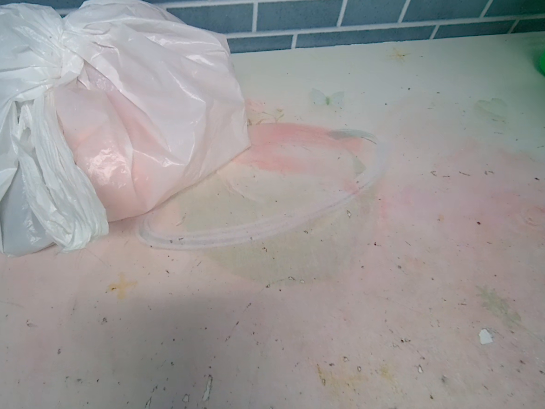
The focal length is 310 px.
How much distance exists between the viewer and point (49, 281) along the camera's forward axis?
0.759ft

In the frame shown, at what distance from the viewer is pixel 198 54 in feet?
0.908

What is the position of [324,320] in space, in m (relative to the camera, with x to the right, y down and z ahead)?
(0.039, 0.087, 0.248)

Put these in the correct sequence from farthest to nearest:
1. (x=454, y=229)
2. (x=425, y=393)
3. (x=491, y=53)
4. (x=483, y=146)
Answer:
(x=491, y=53) > (x=483, y=146) > (x=454, y=229) > (x=425, y=393)

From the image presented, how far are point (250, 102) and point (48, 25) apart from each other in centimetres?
22.4

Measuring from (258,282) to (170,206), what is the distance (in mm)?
111

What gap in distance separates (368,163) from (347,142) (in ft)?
0.115

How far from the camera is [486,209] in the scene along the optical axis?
34.0 centimetres

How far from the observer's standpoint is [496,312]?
0.274 metres

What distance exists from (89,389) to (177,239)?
0.422ft

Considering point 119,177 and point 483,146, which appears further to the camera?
point 483,146

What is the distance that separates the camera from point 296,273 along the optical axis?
0.883 ft

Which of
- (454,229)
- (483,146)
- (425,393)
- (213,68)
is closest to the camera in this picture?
(425,393)

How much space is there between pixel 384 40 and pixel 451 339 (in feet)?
1.444

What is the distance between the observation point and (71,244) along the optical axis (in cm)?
16.7

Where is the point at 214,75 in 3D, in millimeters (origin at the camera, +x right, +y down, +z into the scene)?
(-53, -103, 281)

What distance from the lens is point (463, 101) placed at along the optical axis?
0.448 meters

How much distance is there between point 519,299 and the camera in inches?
11.22

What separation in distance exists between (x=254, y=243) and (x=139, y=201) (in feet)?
0.350

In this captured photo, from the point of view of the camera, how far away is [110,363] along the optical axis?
0.203m

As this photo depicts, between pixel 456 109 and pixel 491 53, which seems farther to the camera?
pixel 491 53

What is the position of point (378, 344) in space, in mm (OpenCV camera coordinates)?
(79, 101, 243)

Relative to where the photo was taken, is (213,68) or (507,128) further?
(507,128)
